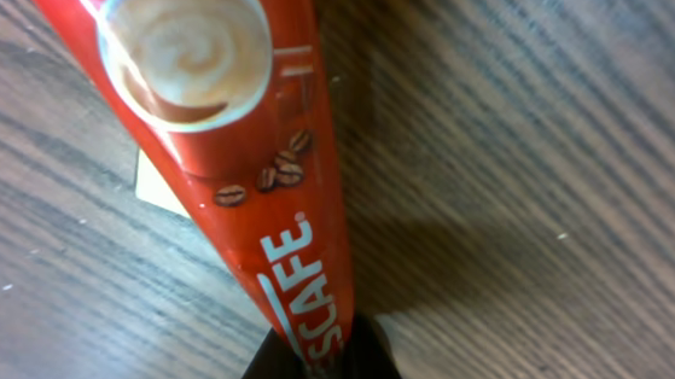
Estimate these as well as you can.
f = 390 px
camera-to-spot at (75, 234) distance: 4.3 in
estimated depth of the spot at (641, 232): 3.3 in
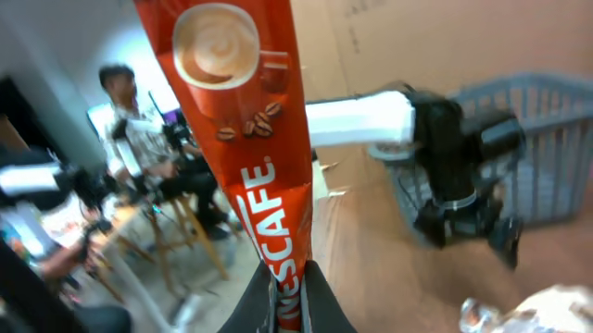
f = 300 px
camera-to-spot at (482, 53) distance: 32.3 in
estimated depth of the spot at (526, 163): 22.9 in
